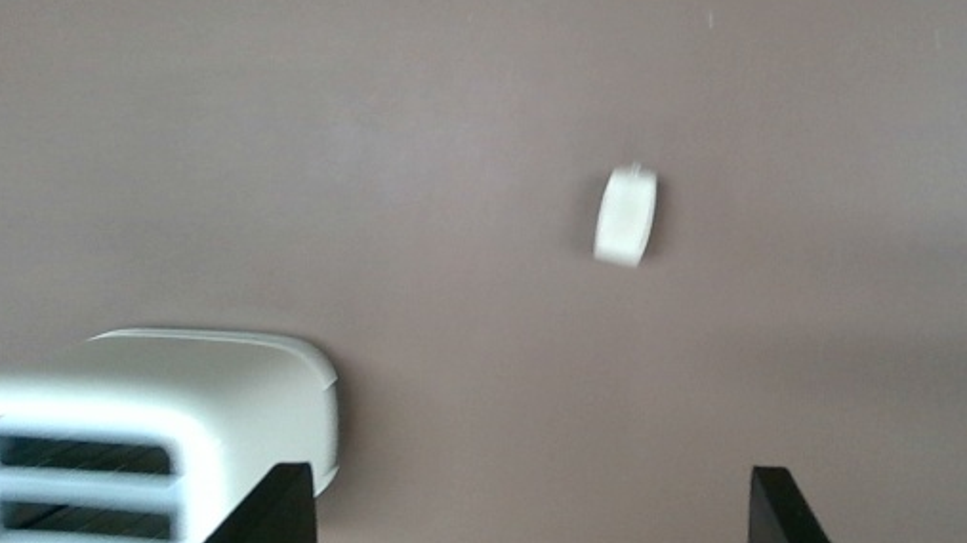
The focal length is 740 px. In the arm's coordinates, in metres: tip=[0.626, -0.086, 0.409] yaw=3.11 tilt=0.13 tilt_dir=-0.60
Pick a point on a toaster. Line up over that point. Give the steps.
Toaster: pixel (144, 452)
Going straight down, the gripper lands at: (626, 303)
Offset right in the picture ≈ -0.297 m
Offset up in the picture ≈ -0.076 m
Picture right, in the arm's axes = (cos(yaw), sin(yaw)) = (cos(3.11), sin(3.11)) = (-1.000, 0.032)
Picture up, in the arm's axes = (-sin(yaw), cos(yaw)) = (-0.032, -1.000)
Move = offset right × picture right + offset up × picture up = -0.297 × (-1.000, 0.032) + (-0.076) × (-0.032, -1.000) = (0.299, 0.066) m
New position = tip + move = (0.626, -0.086) + (0.299, 0.066) = (0.925, -0.020) m
Length of the move = √(0.299² + 0.066²) = 0.306 m
Already lined up (within 0.02 m)? 0.306 ≥ 0.02, so no
